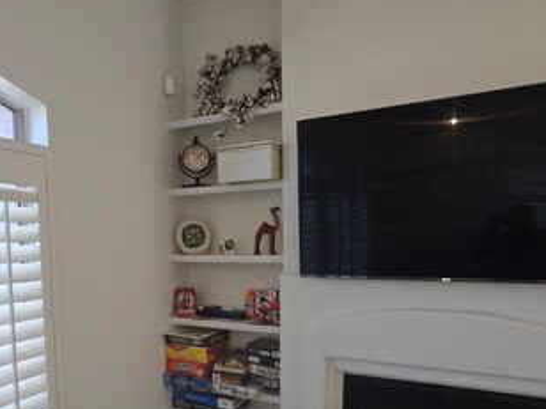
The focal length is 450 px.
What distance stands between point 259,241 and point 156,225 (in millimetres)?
537

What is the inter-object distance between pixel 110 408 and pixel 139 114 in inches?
54.7

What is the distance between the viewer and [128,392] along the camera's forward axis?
6.33 ft

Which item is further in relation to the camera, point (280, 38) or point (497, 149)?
point (280, 38)

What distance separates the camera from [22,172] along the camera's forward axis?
59.6 inches

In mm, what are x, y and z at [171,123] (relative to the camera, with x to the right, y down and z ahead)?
(-542, -398, 2392)

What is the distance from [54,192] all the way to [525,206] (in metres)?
1.68

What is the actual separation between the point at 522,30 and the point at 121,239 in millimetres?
1725

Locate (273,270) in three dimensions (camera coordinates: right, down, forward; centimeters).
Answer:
(-1, 35, 226)

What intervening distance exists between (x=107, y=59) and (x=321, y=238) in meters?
1.22

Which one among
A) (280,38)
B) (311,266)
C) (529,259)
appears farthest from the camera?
(280,38)

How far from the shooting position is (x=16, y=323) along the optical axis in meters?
1.41

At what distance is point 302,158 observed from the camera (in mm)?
1958

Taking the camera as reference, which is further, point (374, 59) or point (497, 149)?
point (374, 59)

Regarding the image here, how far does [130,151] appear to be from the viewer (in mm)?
2113

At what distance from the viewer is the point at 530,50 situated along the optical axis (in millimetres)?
1782

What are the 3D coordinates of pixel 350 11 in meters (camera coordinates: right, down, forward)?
(0.29, -0.75, 2.05)

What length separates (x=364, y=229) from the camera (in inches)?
71.6

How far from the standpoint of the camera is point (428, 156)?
176 cm

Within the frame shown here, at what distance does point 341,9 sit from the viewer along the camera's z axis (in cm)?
206

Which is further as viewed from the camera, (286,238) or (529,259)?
(286,238)

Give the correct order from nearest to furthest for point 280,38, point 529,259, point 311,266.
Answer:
1. point 529,259
2. point 311,266
3. point 280,38

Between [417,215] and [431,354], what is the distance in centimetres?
53
